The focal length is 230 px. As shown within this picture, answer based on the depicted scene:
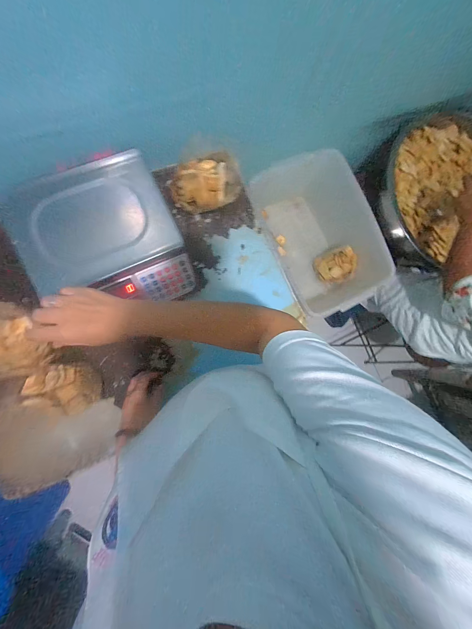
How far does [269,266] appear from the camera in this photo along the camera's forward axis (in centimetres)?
61.6

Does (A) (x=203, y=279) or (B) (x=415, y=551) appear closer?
(B) (x=415, y=551)

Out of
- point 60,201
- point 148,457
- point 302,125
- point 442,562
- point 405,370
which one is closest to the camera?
point 442,562

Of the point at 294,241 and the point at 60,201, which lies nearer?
the point at 60,201

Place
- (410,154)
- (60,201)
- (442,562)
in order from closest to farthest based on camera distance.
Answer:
(442,562)
(60,201)
(410,154)

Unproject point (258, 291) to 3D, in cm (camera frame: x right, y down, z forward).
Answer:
(6.0, -6.0, 61.0)

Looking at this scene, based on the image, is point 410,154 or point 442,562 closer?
point 442,562

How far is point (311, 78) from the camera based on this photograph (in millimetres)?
688

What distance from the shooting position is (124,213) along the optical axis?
0.565 meters

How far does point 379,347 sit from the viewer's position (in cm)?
138.3

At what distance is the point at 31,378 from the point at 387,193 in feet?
3.987

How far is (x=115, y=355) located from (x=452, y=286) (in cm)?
92.6

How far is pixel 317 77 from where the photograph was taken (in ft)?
2.268

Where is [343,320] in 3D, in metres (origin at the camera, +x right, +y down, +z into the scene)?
(0.639, 0.036, 1.388)

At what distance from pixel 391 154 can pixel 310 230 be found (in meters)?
0.376

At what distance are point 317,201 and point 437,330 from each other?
608 mm

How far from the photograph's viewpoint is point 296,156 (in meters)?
0.788

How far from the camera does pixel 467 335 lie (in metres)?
0.707

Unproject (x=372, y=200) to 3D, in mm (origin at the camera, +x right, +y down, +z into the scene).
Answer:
(561, -466, 952)

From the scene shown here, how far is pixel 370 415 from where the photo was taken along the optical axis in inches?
7.18

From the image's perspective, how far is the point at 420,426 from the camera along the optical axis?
16.7 cm

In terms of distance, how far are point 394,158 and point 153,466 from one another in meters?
1.146

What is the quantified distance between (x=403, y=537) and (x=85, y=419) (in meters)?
0.615
